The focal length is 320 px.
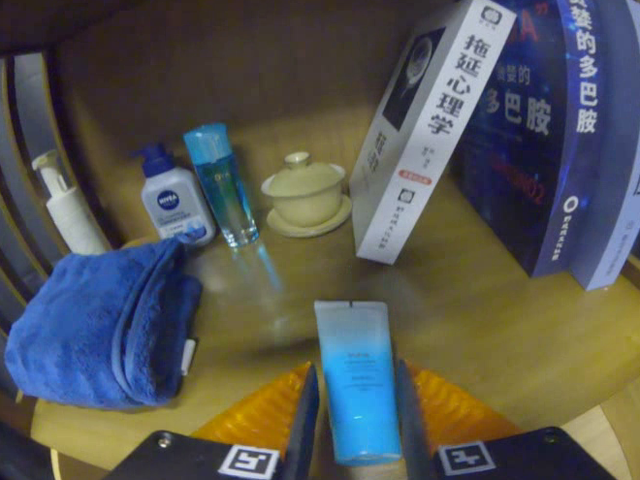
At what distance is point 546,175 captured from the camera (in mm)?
167

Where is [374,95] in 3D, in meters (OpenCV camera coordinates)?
(0.058, -0.191, 0.327)

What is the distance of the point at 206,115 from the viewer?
32.0 centimetres

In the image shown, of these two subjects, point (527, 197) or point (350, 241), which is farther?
point (350, 241)

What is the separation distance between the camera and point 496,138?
22.5cm

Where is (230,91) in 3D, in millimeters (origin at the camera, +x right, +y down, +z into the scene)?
(-104, -188, 308)

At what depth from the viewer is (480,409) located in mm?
86

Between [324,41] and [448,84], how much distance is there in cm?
19.2

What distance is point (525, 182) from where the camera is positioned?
19.6cm

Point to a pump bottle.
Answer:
(66, 208)

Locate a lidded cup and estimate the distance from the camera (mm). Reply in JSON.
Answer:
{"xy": [305, 192], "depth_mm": 274}

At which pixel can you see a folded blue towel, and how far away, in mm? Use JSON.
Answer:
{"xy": [105, 327], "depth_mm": 164}

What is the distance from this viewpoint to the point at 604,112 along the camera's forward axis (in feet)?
0.391

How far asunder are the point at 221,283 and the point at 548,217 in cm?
27.4

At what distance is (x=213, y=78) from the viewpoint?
29.5 cm

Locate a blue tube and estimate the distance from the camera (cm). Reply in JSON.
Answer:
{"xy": [357, 381], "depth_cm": 13.0}

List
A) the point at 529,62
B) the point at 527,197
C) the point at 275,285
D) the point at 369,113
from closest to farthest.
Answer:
the point at 529,62
the point at 527,197
the point at 275,285
the point at 369,113

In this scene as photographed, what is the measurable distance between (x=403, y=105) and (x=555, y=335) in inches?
9.03

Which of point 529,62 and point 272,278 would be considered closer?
point 529,62

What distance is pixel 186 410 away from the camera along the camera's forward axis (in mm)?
166

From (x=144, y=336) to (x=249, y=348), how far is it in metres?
0.076

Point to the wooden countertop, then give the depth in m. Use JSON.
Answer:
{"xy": [507, 324], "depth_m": 0.177}
